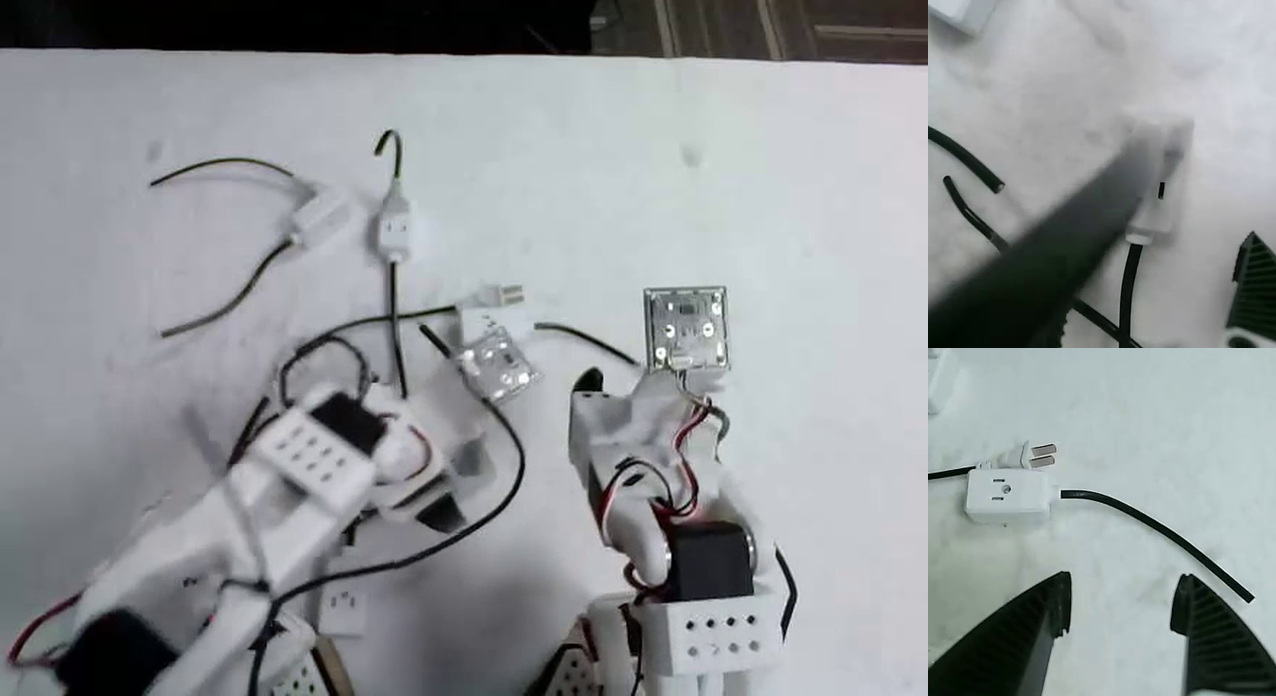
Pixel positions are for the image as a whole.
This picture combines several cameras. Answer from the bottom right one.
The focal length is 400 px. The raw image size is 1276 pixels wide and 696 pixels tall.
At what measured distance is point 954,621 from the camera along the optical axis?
0.22 meters

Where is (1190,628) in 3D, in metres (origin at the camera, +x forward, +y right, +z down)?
(0.106, 0.023, 0.028)

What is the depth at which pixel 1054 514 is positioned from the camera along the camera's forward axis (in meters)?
0.25

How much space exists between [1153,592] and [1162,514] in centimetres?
4.8

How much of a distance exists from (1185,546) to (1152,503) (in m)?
0.04

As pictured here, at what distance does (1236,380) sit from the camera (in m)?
0.28

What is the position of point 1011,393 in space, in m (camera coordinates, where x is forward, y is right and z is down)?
(0.284, -0.063, -0.090)

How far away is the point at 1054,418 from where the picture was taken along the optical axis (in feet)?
0.90

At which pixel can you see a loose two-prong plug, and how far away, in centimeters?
[1028,455], 25.8 centimeters

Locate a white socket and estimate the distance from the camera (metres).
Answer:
[1008, 495], 0.231 metres

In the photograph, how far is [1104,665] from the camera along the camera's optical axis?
211 millimetres

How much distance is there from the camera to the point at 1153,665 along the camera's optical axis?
21.1 cm

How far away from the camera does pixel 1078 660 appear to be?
0.21 m

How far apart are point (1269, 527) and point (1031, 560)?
14.2cm

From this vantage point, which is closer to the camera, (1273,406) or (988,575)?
(988,575)

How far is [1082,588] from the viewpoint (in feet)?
0.75

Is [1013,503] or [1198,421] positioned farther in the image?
[1198,421]

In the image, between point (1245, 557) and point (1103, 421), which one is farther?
point (1103, 421)

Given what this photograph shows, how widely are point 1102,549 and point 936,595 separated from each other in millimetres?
99
